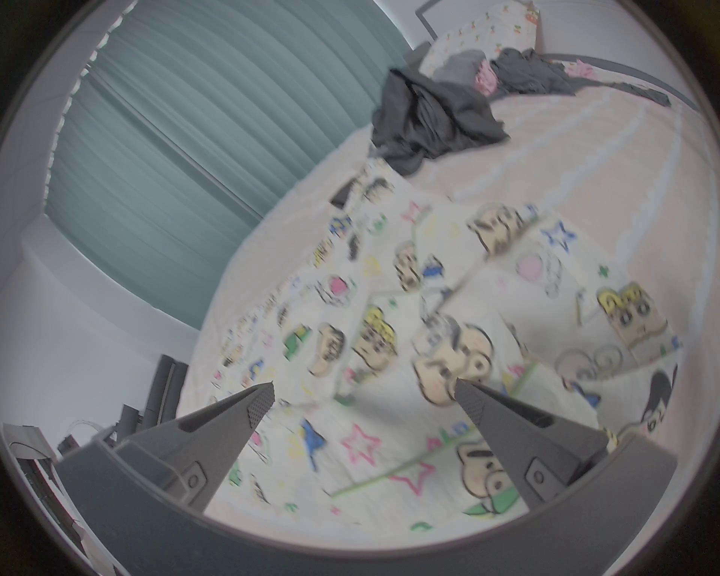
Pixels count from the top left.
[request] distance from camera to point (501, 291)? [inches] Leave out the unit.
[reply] 4.3
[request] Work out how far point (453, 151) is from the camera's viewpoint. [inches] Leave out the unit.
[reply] 9.3
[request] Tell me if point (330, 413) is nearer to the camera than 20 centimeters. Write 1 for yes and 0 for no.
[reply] 1
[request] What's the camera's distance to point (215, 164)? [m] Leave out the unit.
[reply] 1.012
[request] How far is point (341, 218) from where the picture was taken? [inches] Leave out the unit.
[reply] 11.4
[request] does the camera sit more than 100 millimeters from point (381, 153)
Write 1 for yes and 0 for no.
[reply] 1
